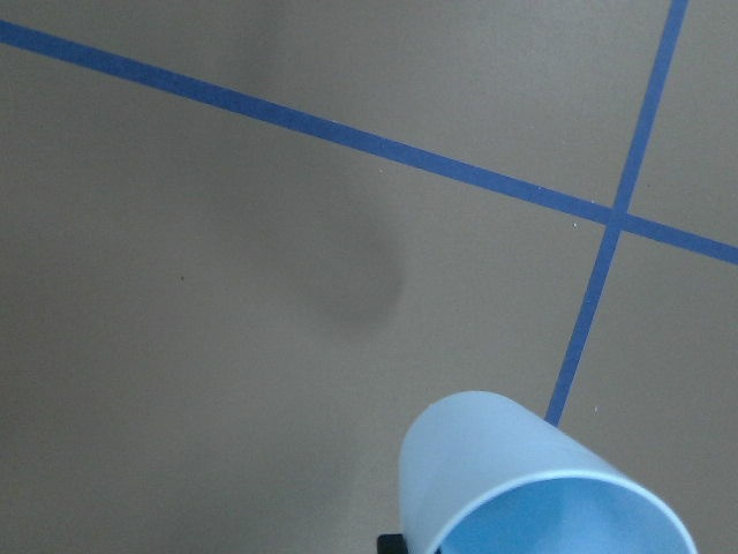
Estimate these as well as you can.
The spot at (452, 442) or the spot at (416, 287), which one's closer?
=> In the comparison between the spot at (416, 287) and the spot at (452, 442), the closer to the camera is the spot at (452, 442).
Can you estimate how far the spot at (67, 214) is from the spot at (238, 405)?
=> Straight-line distance, the spot at (238, 405) to the spot at (67, 214): 132 mm.
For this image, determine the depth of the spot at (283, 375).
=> From the lens, the spot at (283, 375) is about 296 mm away.
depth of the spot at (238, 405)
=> The spot at (238, 405) appears at a camera distance of 294 mm.
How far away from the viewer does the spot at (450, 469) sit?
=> Judging by eye, the spot at (450, 469) is 158 mm from the camera.
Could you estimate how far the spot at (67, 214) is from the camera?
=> The spot at (67, 214) lies at roughly 267 mm from the camera.
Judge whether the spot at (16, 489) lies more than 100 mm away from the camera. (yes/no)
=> yes
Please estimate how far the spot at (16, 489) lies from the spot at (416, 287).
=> A string stretched from the spot at (16, 489) to the spot at (416, 287) would measure 240 mm.
